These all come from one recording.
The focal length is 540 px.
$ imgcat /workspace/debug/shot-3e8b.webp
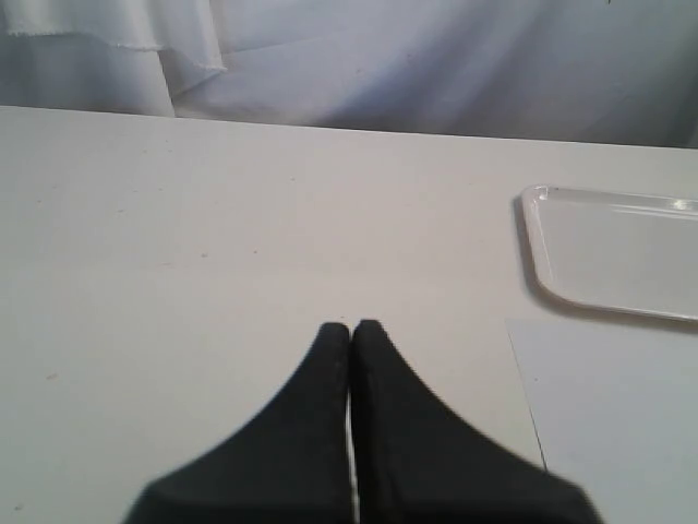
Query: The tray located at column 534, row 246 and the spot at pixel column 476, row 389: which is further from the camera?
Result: The tray located at column 534, row 246
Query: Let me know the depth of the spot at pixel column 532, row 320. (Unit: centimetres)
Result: 39.8 centimeters
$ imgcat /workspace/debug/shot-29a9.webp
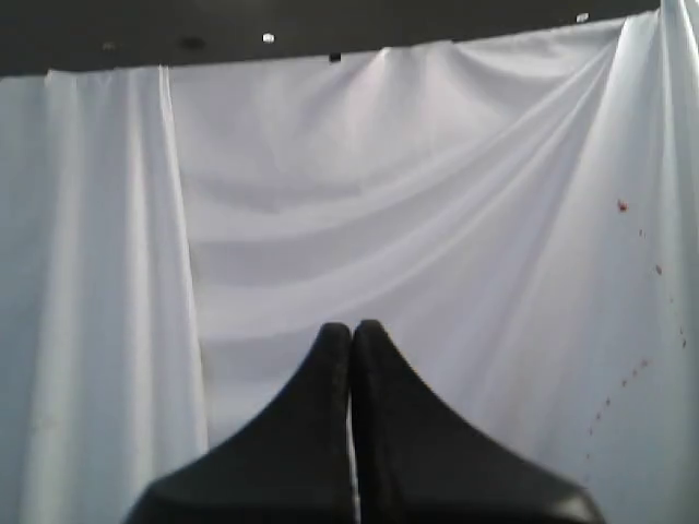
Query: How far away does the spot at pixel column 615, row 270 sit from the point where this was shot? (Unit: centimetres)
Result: 87.5 centimeters
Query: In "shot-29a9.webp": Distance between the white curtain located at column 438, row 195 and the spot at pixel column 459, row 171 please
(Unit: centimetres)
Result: 5.1 centimeters
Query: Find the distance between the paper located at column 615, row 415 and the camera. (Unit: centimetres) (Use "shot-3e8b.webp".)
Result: 33.0 centimeters
